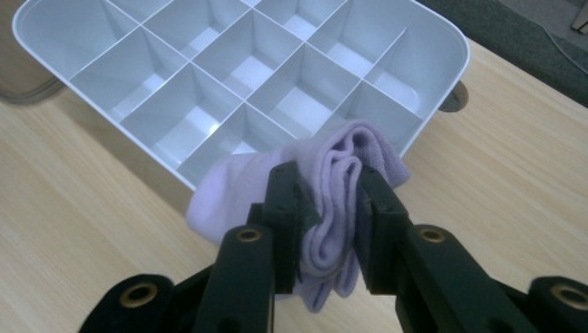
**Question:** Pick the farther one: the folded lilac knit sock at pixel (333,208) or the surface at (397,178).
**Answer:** surface at (397,178)

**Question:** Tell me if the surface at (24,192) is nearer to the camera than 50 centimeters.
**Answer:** yes

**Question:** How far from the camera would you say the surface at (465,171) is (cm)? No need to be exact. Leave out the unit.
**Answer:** 29

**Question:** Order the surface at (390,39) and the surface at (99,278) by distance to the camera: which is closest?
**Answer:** surface at (99,278)

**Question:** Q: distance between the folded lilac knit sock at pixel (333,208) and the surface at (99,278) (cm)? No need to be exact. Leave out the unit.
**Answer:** 25

